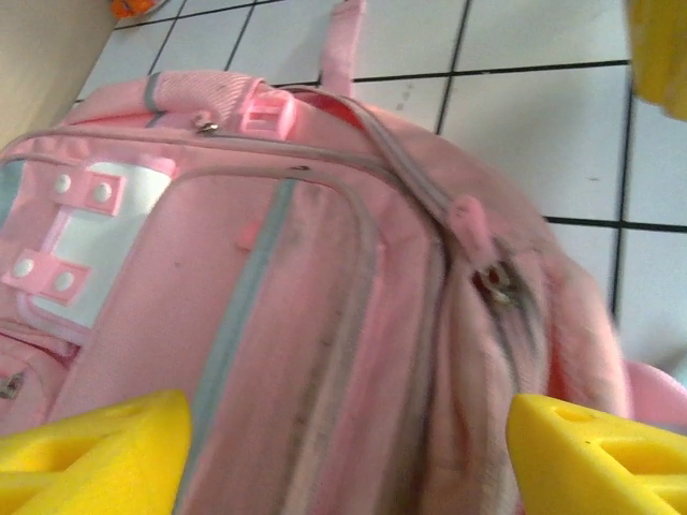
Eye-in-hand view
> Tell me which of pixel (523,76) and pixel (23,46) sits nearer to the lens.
Pretty sure it's pixel (523,76).
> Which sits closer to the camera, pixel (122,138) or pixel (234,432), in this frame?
Pixel (234,432) is the nearer one.
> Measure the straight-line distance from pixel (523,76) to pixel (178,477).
Looks like 0.269 m.
